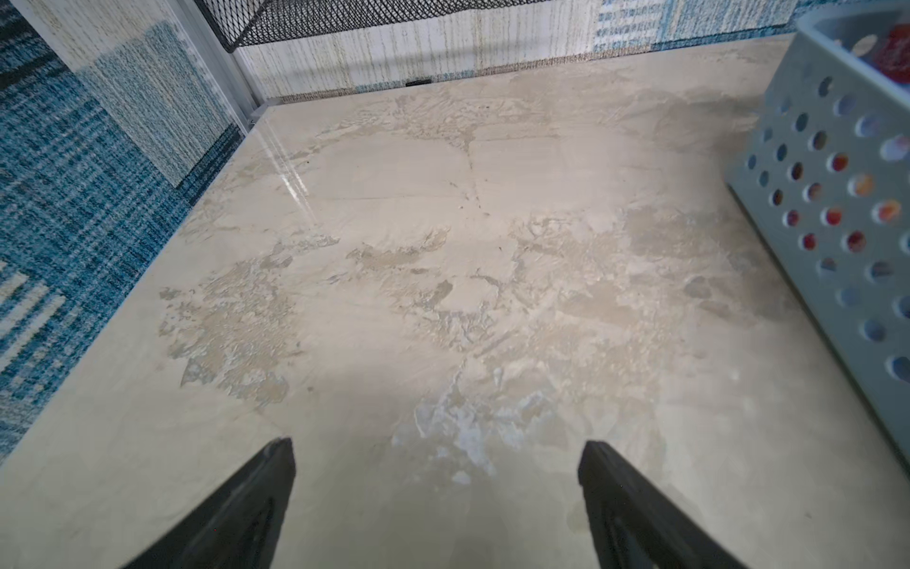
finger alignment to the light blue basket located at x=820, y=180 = 0.168 m to the right and 0.060 m up
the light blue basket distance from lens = 0.142 m
